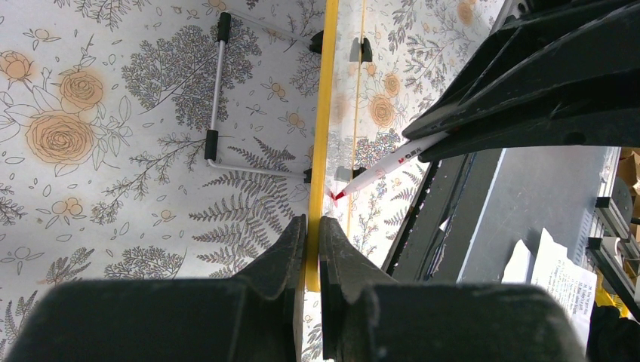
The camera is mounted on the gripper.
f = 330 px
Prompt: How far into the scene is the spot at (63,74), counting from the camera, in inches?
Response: 9.5 in

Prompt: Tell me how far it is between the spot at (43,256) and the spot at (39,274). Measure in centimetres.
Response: 1.3 cm

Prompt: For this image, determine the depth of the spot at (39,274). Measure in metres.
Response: 0.230 m

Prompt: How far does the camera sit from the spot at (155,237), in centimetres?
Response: 27.0 cm

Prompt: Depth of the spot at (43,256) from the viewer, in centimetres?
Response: 23.2 cm

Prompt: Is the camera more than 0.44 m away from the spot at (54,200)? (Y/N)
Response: N

